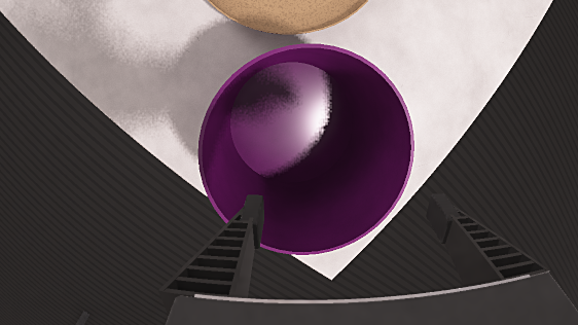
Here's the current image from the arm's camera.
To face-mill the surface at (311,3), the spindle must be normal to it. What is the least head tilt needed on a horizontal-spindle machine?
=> 90°
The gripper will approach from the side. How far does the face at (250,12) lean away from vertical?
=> 59°
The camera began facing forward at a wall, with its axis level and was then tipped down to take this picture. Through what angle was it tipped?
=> 73°
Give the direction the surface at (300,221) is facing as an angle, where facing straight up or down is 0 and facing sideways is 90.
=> 88°
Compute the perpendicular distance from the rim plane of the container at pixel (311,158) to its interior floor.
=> 11.9 centimetres
